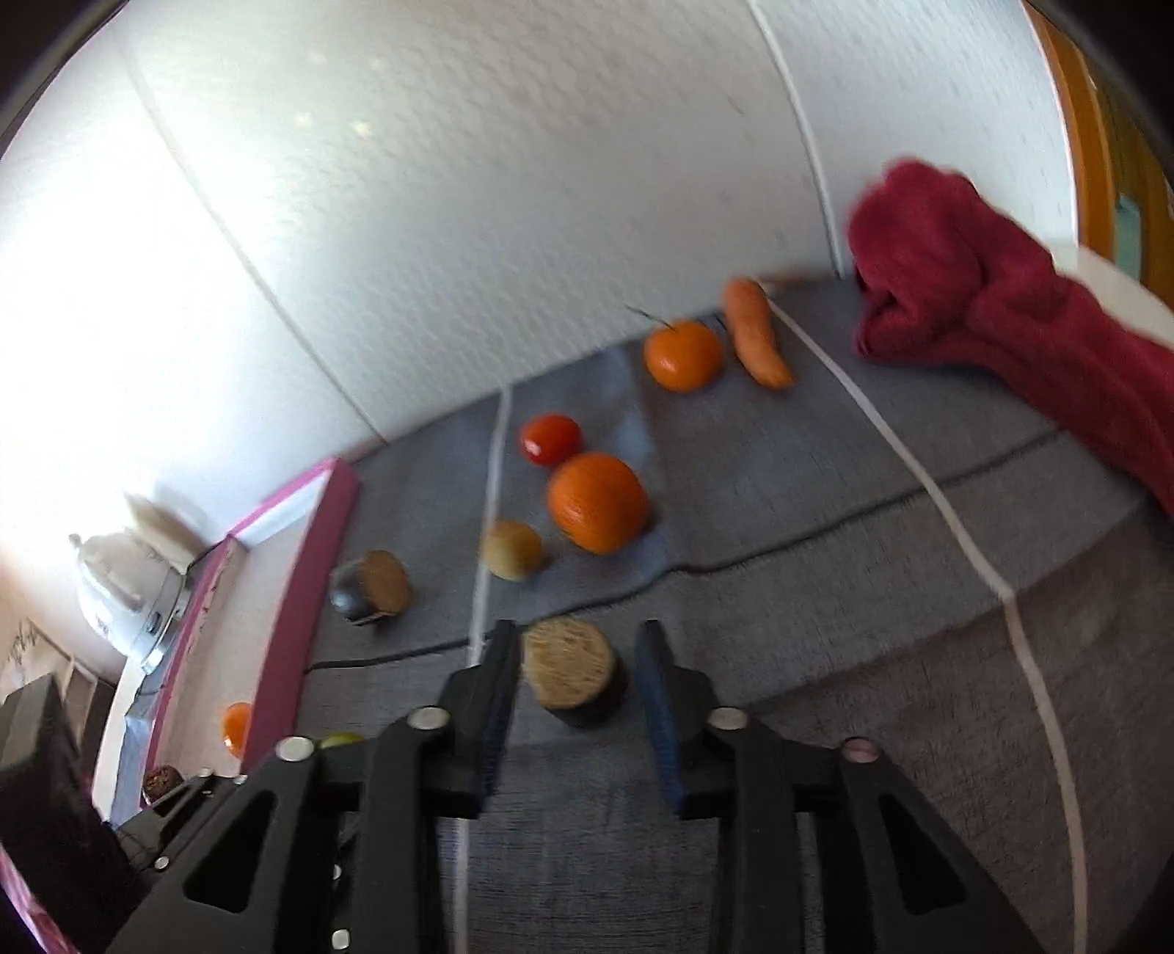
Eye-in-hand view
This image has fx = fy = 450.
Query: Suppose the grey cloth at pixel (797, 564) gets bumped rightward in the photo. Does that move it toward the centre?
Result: no
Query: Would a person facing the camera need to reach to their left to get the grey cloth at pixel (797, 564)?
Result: yes
